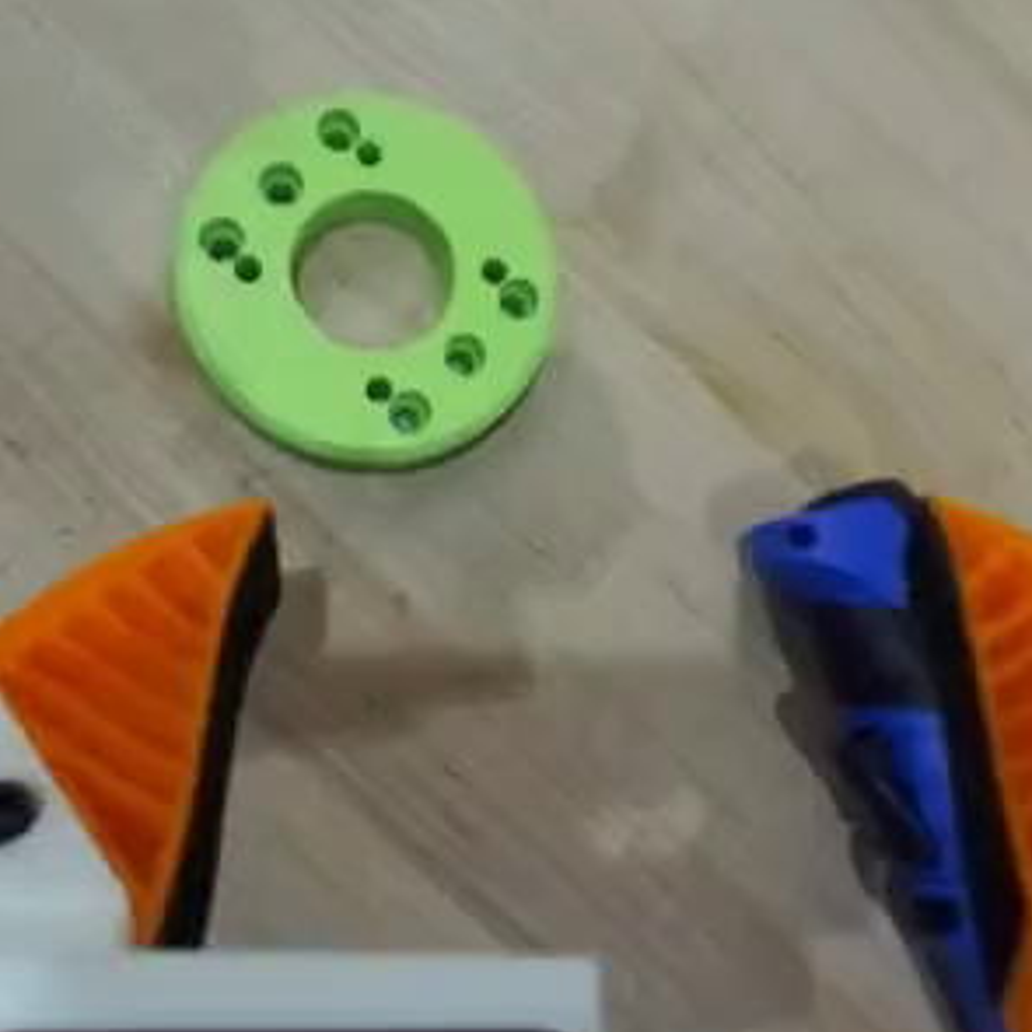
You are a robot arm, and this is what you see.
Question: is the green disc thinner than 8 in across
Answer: yes

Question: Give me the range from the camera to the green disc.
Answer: 12.0 in or so.

